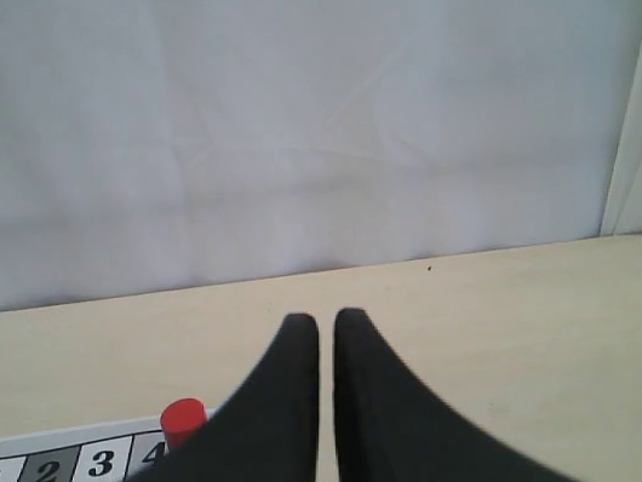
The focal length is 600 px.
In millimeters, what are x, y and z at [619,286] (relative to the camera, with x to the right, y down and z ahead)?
(297, 45, 613)

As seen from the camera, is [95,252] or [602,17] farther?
[95,252]

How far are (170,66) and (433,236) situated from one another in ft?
1.12

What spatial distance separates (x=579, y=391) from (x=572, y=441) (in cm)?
5.4

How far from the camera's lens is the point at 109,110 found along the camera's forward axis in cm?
59.3

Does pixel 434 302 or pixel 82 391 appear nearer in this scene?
pixel 82 391

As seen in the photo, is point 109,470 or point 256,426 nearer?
point 256,426

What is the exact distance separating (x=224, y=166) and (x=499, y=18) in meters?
0.31

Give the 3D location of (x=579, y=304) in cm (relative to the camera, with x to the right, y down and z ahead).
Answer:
(25.1, 6.1, 59.7)

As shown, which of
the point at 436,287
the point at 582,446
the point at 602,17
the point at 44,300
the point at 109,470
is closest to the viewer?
the point at 582,446

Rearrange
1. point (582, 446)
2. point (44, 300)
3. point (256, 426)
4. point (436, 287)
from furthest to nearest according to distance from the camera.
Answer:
point (44, 300)
point (436, 287)
point (582, 446)
point (256, 426)

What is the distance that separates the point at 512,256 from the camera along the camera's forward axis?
26.88 inches

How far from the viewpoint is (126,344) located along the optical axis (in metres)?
0.64

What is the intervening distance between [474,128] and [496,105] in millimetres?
31

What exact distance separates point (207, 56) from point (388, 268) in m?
0.31

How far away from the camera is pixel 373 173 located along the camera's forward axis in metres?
0.64

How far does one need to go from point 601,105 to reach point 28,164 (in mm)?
592

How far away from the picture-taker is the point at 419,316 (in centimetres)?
61.2

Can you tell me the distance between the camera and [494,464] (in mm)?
64

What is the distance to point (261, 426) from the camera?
2.92 inches

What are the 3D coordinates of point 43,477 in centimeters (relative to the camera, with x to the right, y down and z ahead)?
(-22.9, 19.4, 49.7)

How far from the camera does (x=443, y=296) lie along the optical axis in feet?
2.09

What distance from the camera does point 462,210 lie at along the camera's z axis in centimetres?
66.9
